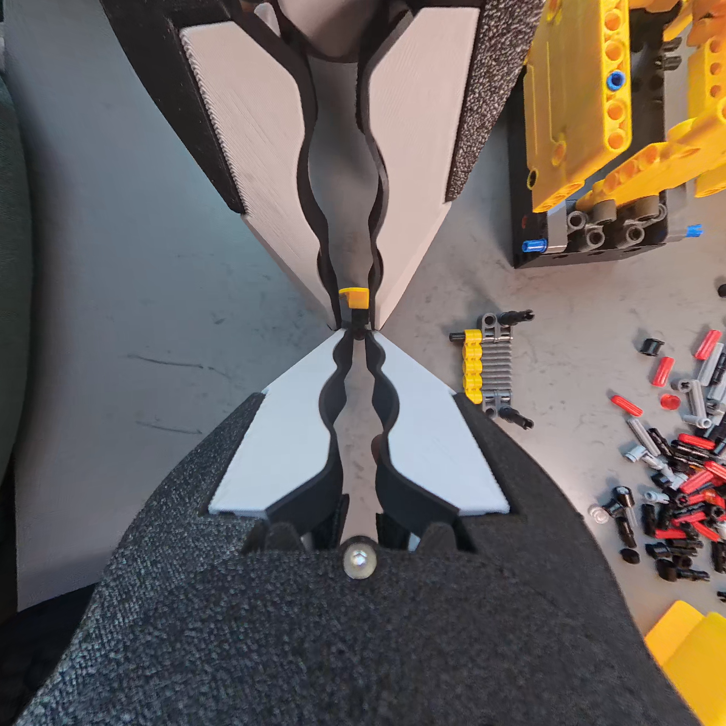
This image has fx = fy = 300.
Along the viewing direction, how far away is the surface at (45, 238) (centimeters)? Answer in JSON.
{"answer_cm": 16.4}
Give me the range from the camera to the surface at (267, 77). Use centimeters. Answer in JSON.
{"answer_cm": 7.3}
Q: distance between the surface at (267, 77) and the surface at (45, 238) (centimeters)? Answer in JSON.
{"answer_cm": 17.4}
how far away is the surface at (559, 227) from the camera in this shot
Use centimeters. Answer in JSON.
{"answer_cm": 12.8}
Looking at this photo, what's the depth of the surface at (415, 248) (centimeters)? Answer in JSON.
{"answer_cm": 10.8}
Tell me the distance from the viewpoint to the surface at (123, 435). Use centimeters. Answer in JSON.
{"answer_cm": 17.2}
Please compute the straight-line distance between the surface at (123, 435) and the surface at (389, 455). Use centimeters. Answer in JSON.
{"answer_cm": 17.3}
